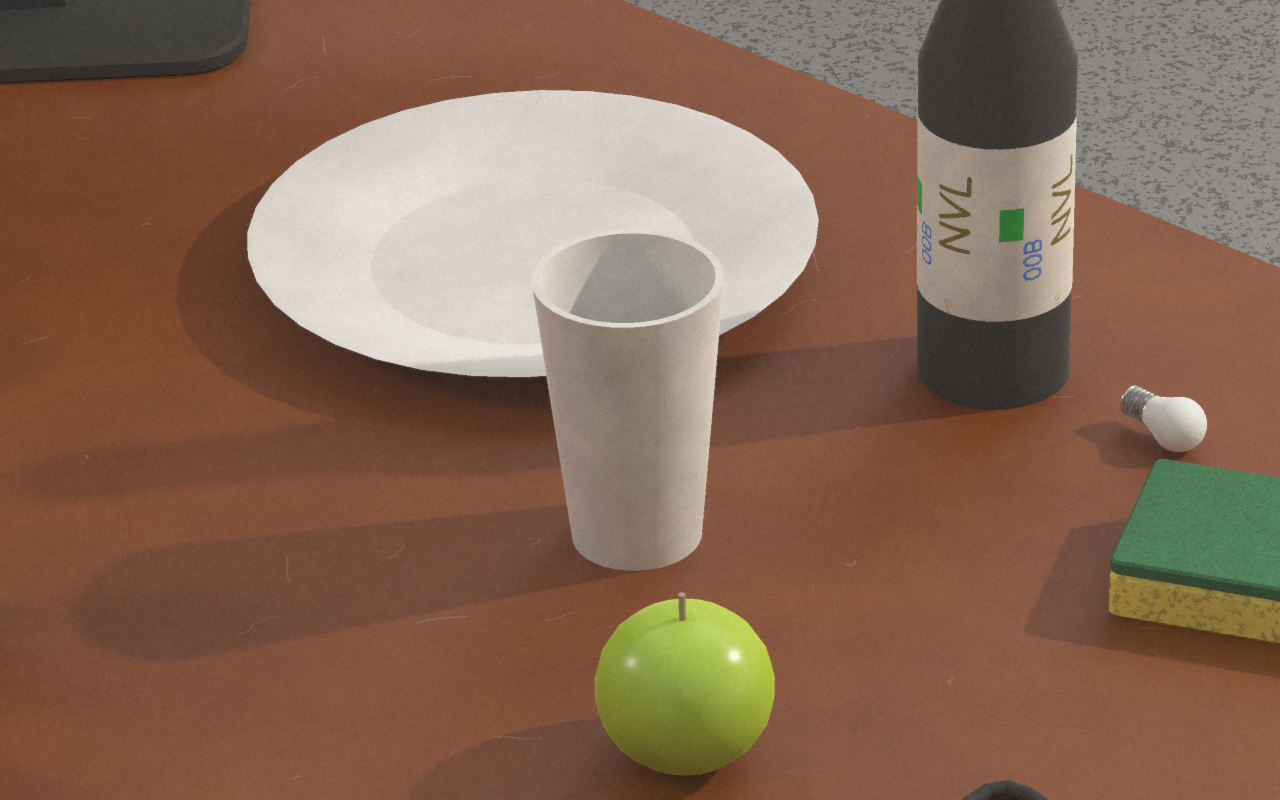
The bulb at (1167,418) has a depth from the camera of 1.68 m.
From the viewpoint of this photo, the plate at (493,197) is 1.86 m away.
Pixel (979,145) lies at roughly 1.66 m from the camera.
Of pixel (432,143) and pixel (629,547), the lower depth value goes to pixel (629,547).
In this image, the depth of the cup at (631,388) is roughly 1.58 m.
